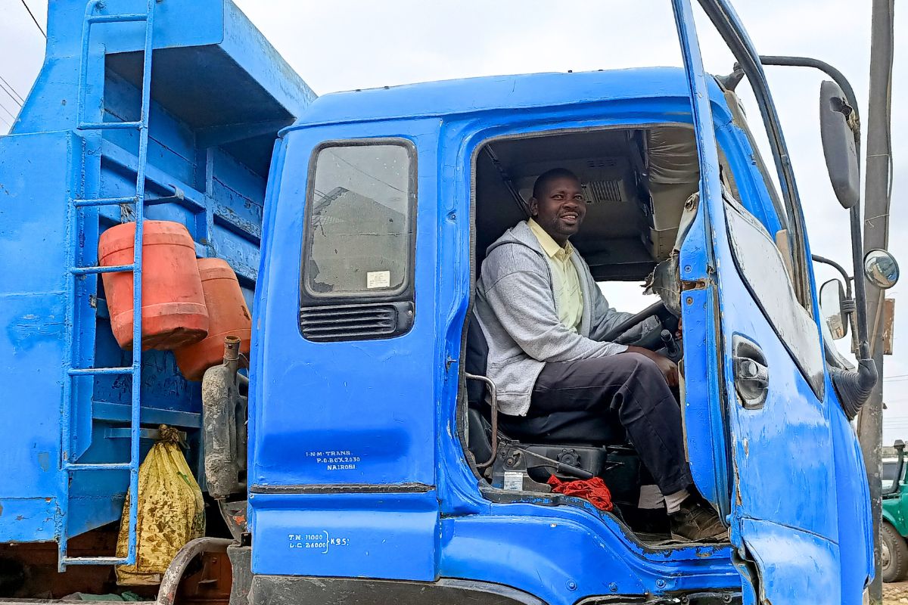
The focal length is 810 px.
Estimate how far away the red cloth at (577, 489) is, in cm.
261.9
